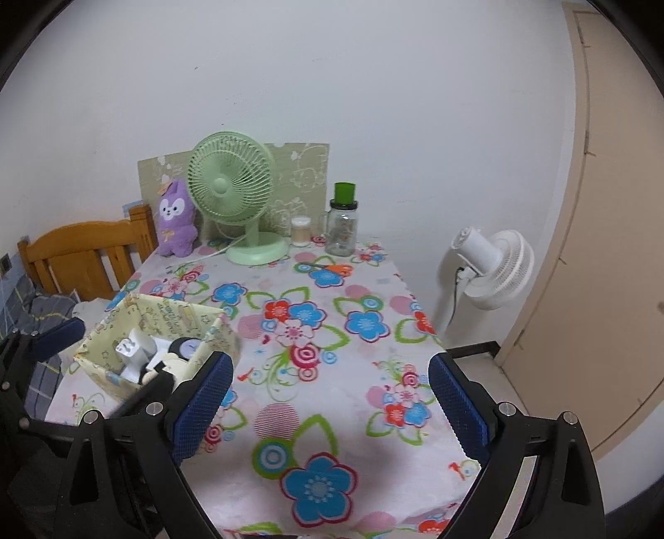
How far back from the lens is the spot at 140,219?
roughly 61.3 centimetres
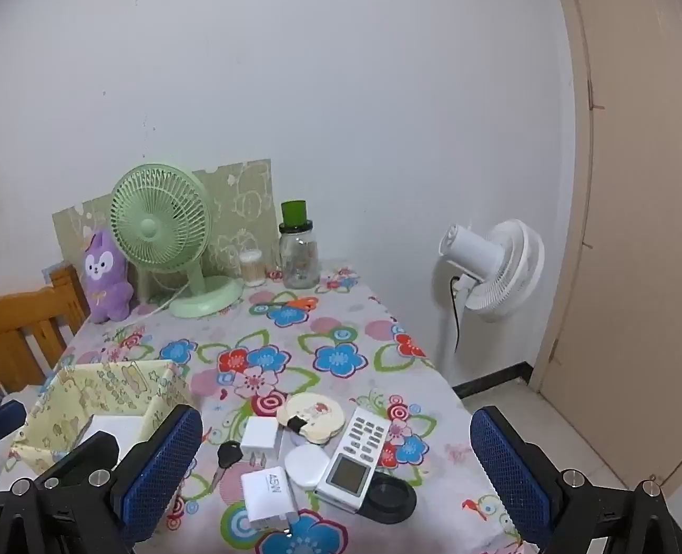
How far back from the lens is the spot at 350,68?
roughly 67.4 centimetres
